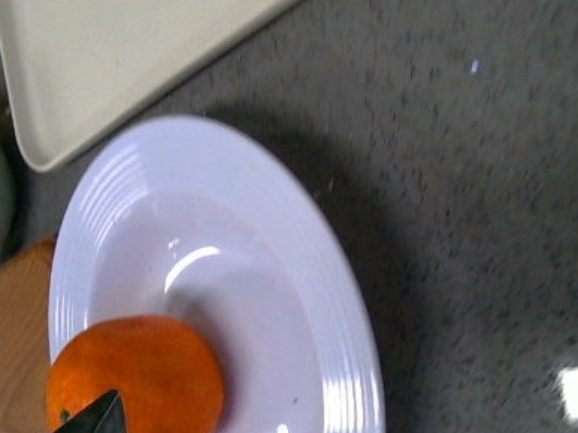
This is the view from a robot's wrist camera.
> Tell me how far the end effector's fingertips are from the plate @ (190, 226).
19.5 centimeters
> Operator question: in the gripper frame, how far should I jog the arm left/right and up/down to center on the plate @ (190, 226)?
left 6.4 centimeters and down 5.2 centimeters
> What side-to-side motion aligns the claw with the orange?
left 7.6 centimeters
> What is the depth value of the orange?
25.5 centimeters
